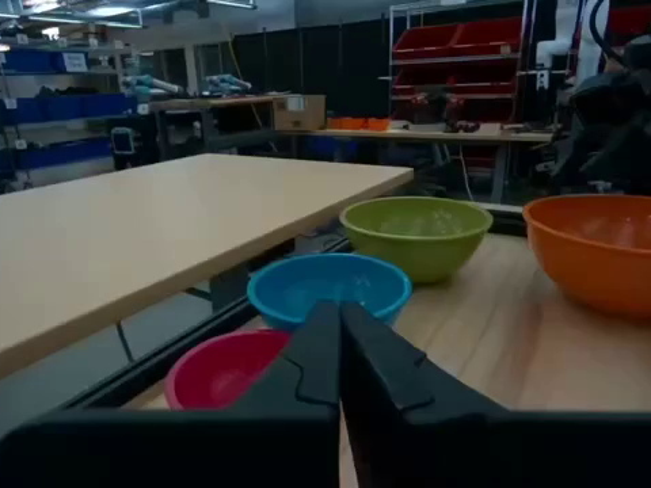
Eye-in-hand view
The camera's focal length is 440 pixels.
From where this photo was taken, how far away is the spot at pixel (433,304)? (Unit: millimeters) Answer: about 511 millimeters
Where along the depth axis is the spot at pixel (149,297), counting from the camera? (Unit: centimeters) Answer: about 49.9 centimeters
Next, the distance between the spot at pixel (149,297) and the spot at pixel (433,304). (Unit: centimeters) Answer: about 32.8 centimeters
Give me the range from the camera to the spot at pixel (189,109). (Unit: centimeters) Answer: about 338.6 centimeters
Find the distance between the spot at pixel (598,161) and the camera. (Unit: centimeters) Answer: about 47.3 centimeters
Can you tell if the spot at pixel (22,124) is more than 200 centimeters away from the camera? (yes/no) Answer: yes
